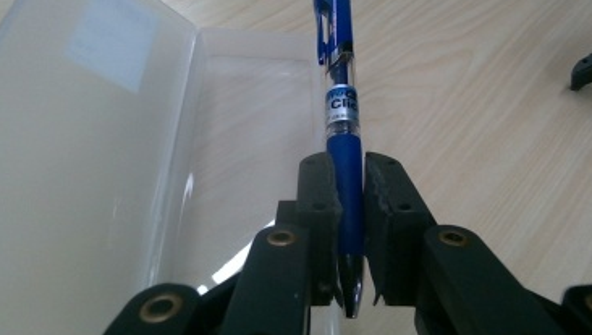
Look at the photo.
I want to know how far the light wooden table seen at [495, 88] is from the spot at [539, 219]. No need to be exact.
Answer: 98 millimetres.
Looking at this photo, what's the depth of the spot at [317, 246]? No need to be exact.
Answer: 77 millimetres.
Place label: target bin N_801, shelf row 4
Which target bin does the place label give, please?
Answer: The place label gives target bin N_801.
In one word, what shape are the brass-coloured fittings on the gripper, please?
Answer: Round
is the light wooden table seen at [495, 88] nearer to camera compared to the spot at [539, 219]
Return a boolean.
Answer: False
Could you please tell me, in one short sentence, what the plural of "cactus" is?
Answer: The plural of "cactus" is "cacti" or "cactuses".
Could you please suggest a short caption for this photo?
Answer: Robot gripper holding a pen
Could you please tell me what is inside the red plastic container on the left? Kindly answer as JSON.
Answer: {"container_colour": "clear, not red", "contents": "nothing visible inside"}
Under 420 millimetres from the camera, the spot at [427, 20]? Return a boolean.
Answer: True
